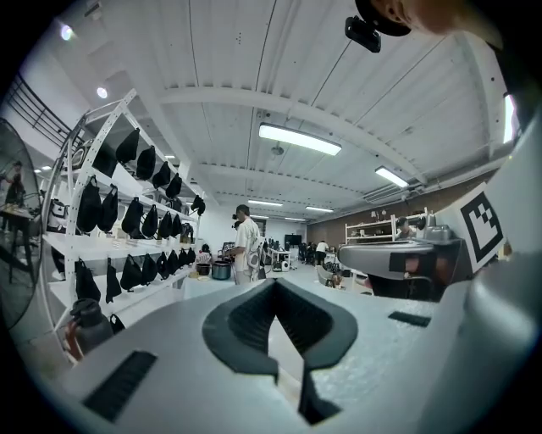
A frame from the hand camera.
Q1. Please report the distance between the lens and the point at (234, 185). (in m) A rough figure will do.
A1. 4.17

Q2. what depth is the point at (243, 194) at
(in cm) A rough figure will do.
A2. 493

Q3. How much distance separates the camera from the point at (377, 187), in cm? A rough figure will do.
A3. 340

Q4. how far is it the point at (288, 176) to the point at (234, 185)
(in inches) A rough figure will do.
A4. 74

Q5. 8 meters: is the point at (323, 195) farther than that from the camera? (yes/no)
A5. no

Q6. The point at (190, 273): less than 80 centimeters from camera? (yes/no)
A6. no

